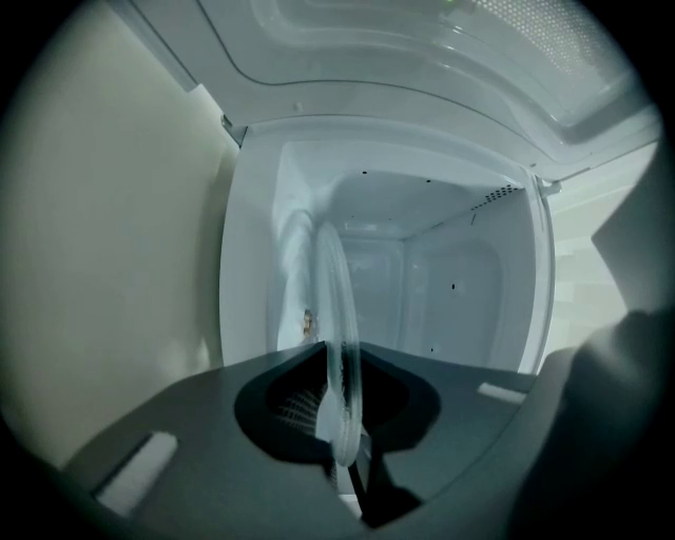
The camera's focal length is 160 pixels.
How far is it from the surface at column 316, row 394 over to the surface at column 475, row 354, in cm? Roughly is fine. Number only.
17
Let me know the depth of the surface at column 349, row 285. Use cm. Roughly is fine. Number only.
32
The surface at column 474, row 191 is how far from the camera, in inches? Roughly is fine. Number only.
4
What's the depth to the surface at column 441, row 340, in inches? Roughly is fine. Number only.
8
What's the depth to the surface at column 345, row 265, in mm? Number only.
321
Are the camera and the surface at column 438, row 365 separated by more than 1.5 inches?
yes
